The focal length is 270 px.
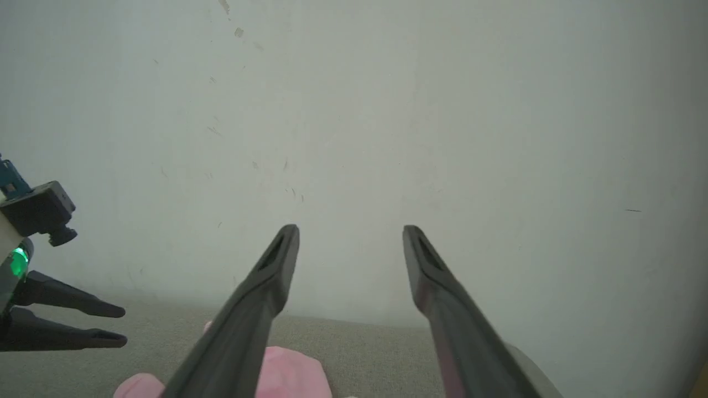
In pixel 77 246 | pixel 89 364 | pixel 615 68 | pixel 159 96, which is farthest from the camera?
pixel 77 246

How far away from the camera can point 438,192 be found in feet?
1.696

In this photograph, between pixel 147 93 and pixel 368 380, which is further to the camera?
pixel 147 93

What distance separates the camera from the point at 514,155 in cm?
48.8

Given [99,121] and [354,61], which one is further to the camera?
[99,121]

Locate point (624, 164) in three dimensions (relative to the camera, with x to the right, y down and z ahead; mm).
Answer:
(497, -61, 468)

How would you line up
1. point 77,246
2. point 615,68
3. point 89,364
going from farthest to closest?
point 77,246, point 615,68, point 89,364

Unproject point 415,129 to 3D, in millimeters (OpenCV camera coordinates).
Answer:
(119, -126, 498)

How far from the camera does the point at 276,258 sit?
0.092 meters

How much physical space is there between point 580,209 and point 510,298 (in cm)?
21.9

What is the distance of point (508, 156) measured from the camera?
1.604ft

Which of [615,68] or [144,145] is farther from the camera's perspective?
[144,145]

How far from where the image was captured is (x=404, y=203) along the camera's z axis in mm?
529

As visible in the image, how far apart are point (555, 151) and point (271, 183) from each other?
537 mm

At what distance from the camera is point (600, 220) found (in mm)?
494

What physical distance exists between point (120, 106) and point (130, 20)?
17.0cm

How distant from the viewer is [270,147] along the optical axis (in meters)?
0.535

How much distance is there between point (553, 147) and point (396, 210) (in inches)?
11.98

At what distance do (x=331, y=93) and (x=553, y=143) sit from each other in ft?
1.349

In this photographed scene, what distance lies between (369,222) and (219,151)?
333mm

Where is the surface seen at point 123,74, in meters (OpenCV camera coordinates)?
(-0.458, -0.250, 0.536)

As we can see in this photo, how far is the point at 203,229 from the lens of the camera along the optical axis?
0.589 metres

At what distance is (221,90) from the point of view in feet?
1.715
